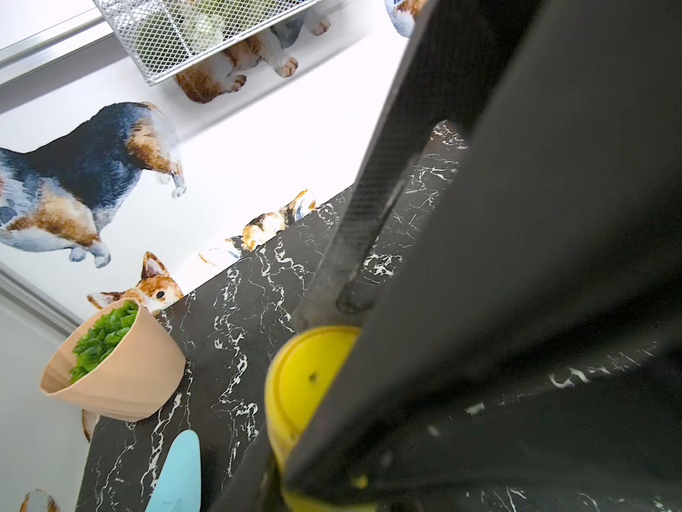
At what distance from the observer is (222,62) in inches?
20.28

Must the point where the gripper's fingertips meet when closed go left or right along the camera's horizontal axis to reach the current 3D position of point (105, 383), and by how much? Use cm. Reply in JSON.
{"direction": "left", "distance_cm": 27.8}

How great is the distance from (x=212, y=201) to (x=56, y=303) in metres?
0.33

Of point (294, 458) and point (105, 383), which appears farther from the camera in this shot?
point (105, 383)

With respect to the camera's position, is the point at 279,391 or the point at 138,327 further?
the point at 138,327

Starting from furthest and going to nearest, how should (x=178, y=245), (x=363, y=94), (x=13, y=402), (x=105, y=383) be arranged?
(x=363, y=94) → (x=178, y=245) → (x=13, y=402) → (x=105, y=383)

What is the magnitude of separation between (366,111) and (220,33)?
362mm

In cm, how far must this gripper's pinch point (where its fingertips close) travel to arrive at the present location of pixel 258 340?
37.2

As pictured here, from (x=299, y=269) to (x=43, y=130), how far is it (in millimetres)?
439

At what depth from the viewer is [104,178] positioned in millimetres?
489

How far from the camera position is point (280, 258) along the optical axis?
1.854ft

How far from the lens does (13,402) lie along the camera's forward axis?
1.327 ft

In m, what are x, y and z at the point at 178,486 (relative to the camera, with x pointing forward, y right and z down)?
(0.315, -0.176, 0.234)

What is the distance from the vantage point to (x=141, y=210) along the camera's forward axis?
0.54 m

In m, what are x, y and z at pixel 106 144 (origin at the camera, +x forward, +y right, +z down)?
(0.474, -0.394, -0.177)

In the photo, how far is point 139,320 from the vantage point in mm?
380

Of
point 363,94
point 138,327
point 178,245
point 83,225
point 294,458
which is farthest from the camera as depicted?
point 363,94

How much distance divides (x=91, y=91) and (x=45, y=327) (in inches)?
15.20

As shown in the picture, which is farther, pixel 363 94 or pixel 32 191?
pixel 363 94

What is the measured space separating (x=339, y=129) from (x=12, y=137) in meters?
0.55

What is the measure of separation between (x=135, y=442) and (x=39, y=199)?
39.0 centimetres

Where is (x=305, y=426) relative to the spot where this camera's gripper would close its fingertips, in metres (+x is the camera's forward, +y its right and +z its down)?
(-0.041, -0.006, -0.018)

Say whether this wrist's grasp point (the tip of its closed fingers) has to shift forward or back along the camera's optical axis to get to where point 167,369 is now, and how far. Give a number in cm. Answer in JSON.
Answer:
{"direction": "forward", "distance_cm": 31.7}

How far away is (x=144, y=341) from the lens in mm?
382

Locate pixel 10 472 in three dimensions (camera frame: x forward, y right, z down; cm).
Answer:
(36.2, -41.5, 25.5)

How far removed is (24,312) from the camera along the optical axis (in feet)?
1.57

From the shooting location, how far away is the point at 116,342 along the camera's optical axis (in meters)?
0.37
